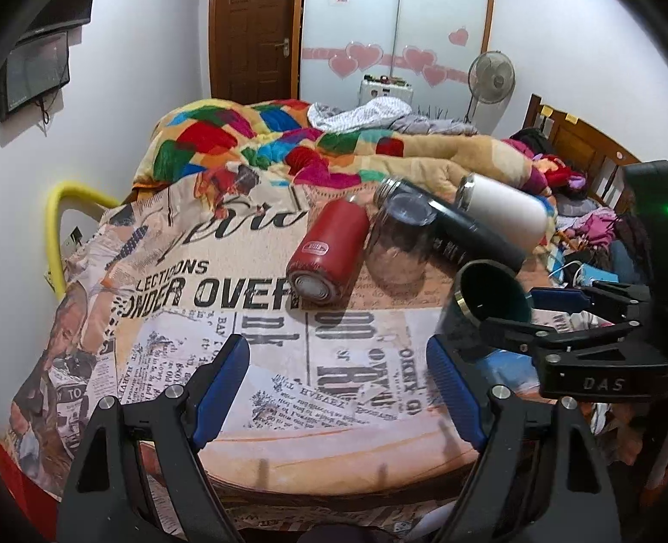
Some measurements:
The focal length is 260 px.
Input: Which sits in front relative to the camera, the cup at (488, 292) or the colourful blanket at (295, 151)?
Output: cup
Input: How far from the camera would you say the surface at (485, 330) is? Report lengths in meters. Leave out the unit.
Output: 0.149
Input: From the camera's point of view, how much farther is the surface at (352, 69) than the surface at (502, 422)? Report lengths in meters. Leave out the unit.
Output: 1.554
